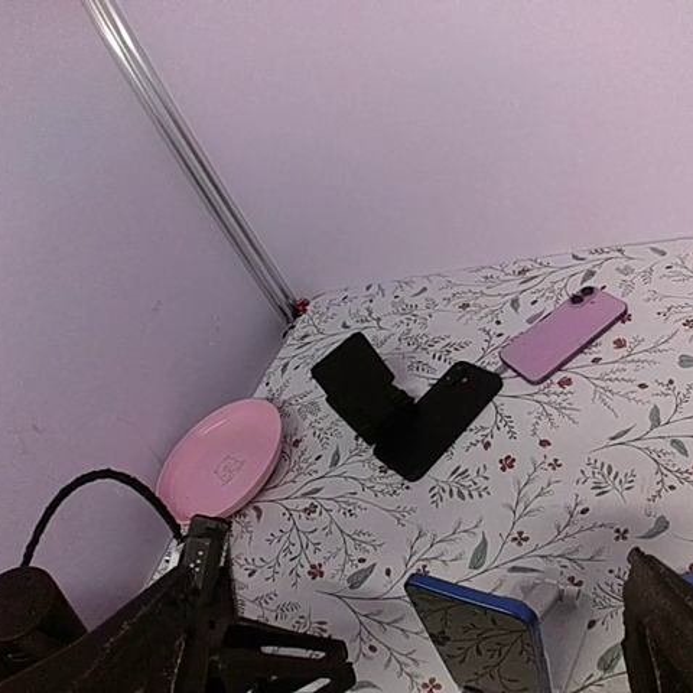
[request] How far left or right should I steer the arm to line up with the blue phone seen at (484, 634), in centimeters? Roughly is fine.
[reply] It comes to 4 cm right.
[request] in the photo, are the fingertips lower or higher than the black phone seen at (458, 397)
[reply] The fingertips are lower in the photo.
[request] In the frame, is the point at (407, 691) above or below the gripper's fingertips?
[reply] In the frame, the point at (407, 691) is below the gripper's fingertips.
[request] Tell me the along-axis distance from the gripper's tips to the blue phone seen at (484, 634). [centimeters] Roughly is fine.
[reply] Estimated 7 cm.
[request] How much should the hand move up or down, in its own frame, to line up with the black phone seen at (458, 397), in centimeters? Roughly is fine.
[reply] Go 18 cm down.
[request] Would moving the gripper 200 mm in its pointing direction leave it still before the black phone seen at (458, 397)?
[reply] Yes
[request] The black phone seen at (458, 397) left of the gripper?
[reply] No
